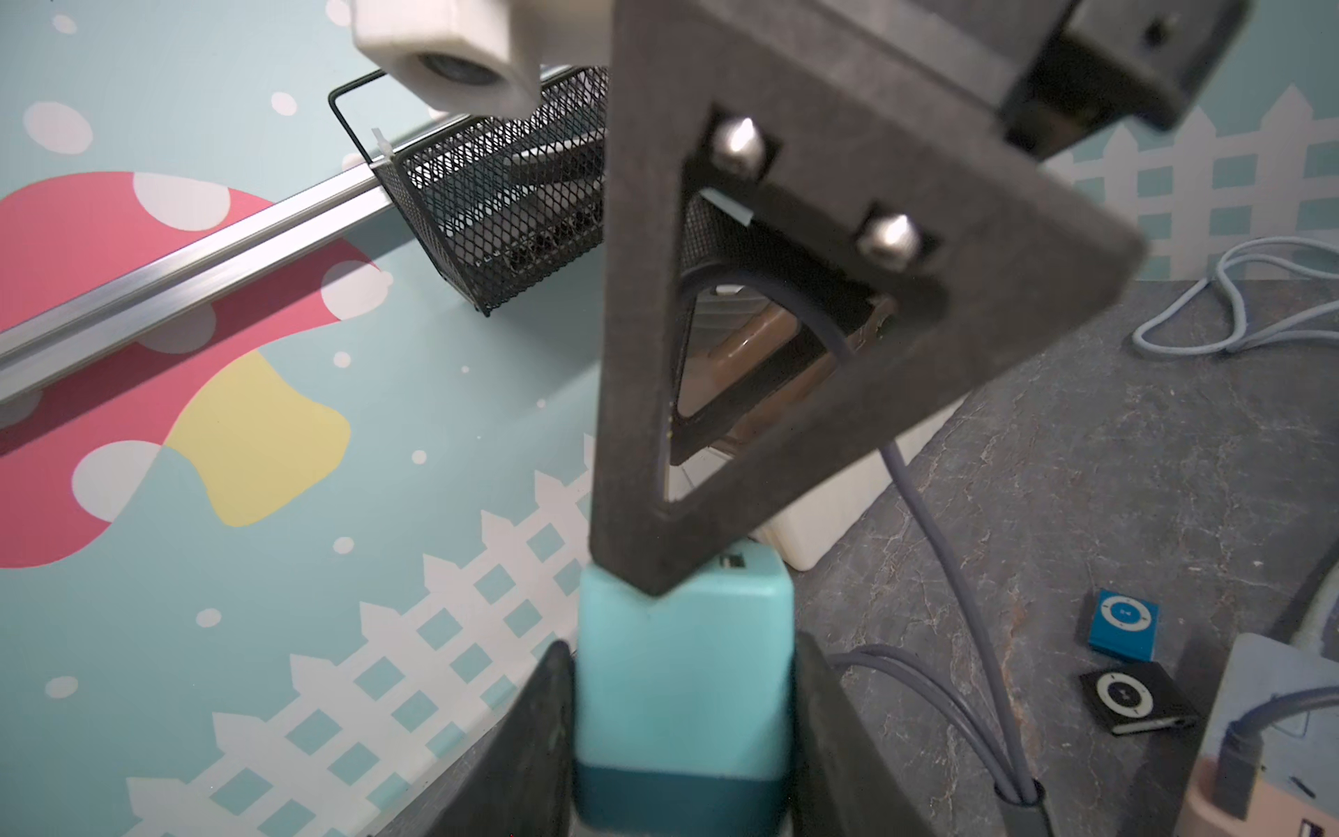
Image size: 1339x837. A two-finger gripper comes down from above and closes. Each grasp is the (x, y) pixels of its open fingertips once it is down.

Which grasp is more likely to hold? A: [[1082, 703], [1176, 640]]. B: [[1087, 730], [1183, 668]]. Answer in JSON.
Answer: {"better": "B", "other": "slips"}

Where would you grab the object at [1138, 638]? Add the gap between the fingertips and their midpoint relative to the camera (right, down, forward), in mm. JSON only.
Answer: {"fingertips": [[1075, 608], [1208, 742]], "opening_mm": 82, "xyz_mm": [271, 145, 278]}

